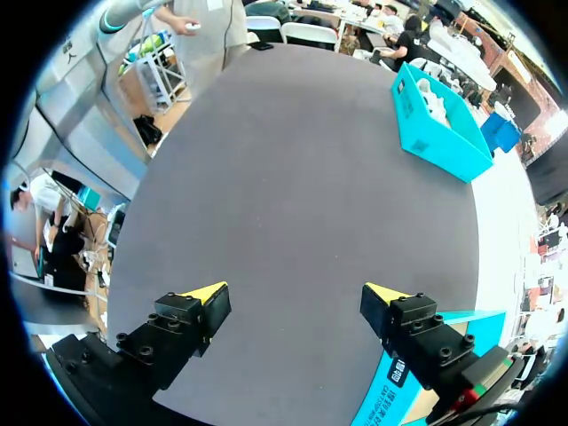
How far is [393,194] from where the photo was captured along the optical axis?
38.1 centimetres

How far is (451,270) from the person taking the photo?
1.100 ft

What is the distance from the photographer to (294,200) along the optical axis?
35.9 cm

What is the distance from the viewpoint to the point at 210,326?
8.1 centimetres

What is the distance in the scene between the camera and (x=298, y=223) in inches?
13.62

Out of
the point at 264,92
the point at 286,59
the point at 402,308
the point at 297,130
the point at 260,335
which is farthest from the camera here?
the point at 286,59

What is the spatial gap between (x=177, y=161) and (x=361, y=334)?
550 millimetres

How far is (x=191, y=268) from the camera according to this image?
304 mm

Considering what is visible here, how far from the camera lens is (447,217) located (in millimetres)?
378

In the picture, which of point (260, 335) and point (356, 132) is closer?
point (260, 335)

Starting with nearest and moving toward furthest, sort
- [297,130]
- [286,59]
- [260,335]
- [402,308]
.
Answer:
[402,308] → [260,335] → [297,130] → [286,59]

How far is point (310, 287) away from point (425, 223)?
307mm

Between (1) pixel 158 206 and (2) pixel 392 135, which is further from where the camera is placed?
(2) pixel 392 135

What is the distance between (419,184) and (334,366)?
1.507 ft

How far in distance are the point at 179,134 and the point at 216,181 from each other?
0.709 feet

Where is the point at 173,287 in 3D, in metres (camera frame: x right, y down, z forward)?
(-0.239, 0.136, 0.288)

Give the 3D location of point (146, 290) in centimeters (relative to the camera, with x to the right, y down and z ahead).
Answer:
(-31.4, 15.2, 27.6)

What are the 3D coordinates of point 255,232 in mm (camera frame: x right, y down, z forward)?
(-75, 25, 335)

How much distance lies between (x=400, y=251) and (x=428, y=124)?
0.306m

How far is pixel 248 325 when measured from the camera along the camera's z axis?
0.927 feet

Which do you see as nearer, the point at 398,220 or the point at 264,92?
the point at 398,220

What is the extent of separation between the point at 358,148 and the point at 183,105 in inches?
77.54

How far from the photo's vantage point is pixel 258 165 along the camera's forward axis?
379 mm
